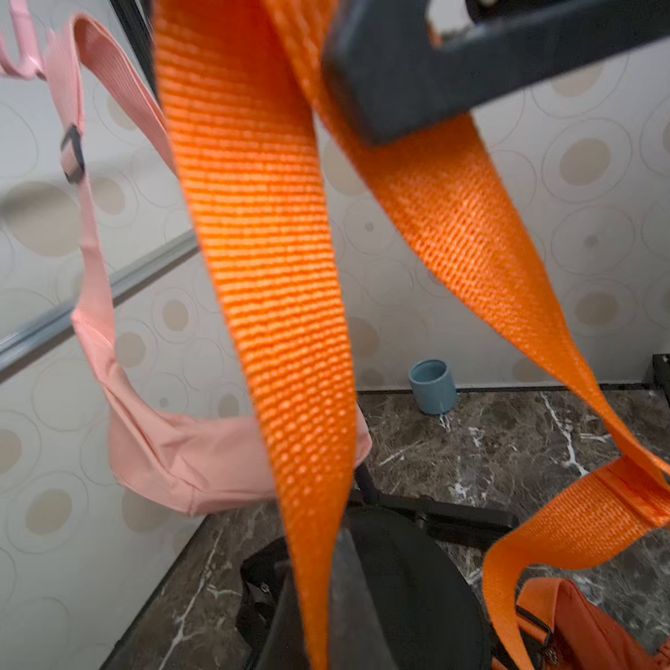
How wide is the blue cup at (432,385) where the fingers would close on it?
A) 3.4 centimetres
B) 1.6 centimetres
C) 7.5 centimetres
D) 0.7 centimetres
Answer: C
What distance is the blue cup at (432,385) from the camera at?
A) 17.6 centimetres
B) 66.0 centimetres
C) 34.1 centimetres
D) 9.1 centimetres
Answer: B
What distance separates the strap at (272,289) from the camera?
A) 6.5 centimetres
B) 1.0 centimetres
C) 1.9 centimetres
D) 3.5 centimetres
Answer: A
